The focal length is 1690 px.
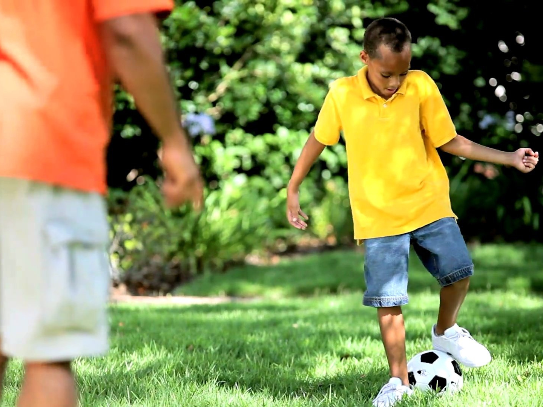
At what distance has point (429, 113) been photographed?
21.8 ft

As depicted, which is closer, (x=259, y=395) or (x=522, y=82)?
(x=259, y=395)

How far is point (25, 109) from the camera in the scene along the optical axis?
3.25 meters

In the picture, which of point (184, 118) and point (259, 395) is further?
point (184, 118)

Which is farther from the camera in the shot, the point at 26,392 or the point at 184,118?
the point at 184,118

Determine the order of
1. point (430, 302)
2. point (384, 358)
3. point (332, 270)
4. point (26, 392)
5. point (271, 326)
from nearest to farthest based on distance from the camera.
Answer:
point (26, 392) < point (384, 358) < point (271, 326) < point (430, 302) < point (332, 270)

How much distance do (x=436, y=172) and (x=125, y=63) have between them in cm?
351

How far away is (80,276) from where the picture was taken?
10.9 ft

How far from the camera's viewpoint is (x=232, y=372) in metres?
7.12

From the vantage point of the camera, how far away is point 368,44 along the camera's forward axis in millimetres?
6374

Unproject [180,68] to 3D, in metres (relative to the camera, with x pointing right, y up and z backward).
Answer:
(-0.89, 1.33, -16.52)

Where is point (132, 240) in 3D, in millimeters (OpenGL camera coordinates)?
(-1342, -363, -16364)

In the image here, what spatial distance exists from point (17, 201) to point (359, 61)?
13.7m

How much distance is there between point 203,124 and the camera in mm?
16292

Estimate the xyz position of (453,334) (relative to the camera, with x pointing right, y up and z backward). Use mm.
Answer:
(732, -528, -6815)

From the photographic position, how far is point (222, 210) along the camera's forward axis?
57.0 ft

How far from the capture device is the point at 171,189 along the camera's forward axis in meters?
3.42

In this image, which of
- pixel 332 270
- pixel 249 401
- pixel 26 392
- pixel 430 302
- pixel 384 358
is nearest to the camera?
pixel 26 392

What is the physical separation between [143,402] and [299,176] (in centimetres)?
127

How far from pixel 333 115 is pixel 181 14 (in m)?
8.89

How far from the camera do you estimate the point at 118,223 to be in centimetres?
1646

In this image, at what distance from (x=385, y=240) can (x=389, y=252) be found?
49 mm

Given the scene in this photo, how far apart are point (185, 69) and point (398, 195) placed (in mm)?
10334
